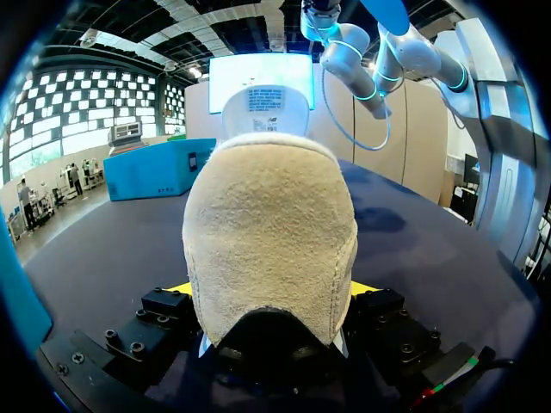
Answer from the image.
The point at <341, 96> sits 70.1 inches from the camera.
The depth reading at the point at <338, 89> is 68.6 inches.
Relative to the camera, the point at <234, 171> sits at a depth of 2.2 inches.
